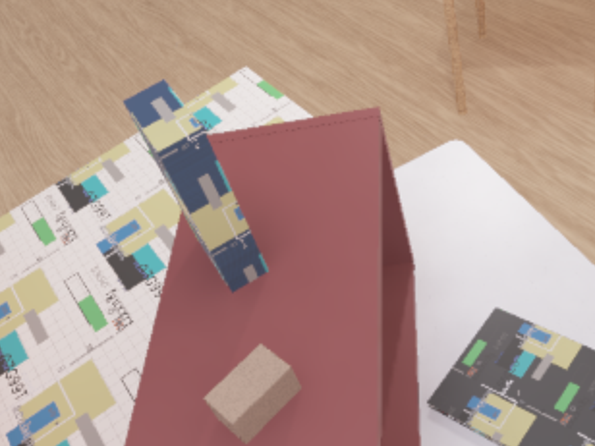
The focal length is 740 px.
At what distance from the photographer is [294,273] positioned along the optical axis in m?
0.67

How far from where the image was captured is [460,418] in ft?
2.65

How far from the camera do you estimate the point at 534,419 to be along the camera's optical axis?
2.570ft

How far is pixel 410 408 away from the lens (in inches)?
32.39

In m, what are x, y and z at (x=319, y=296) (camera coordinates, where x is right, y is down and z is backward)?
(0.020, 0.064, -0.647)

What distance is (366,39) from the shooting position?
103.67 inches

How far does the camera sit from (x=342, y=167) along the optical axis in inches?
29.65

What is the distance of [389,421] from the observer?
0.82 metres

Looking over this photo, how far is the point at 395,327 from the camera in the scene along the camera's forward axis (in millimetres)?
902

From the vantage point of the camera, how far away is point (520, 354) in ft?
2.76
